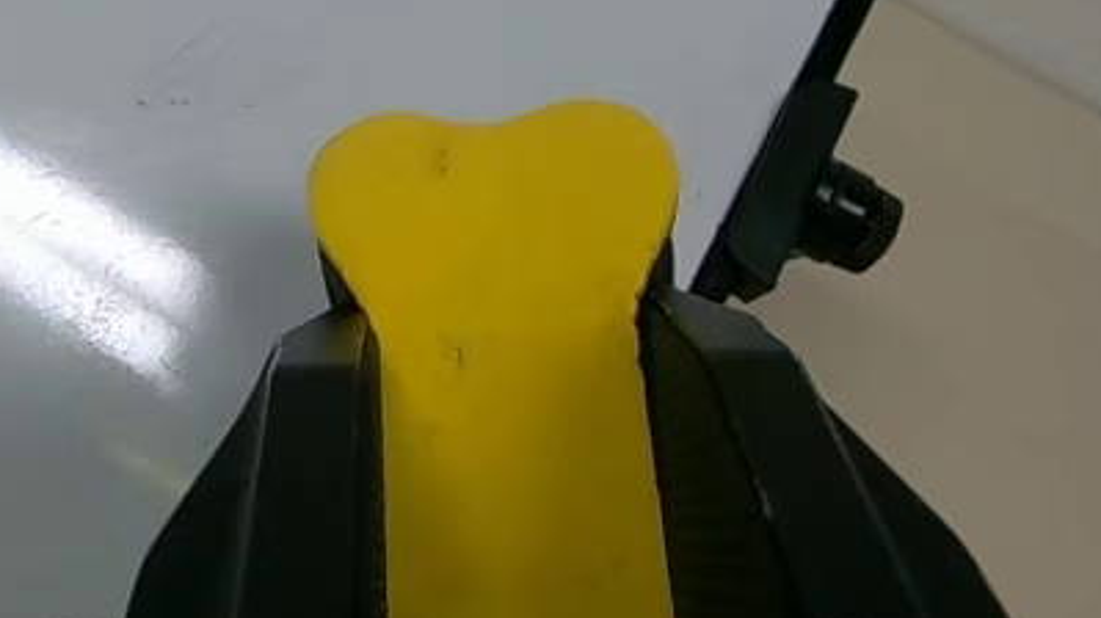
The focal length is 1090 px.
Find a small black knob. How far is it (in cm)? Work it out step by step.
Pixel: (851, 216)
Edge pixels: (829, 264), (871, 180)
Apparent size = √((871 − 829)² + (264 − 180)²) = 94 px
Actual size ≈ 1.4 cm
Distance = focal length × actual size ÷ apparent size = 1090 × 1.4 ÷ 94 = 16.2 cm
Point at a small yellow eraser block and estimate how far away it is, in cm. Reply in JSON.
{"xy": [498, 249], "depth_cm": 10.2}
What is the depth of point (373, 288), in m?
0.10
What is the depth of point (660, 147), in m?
0.11
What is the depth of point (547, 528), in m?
0.09
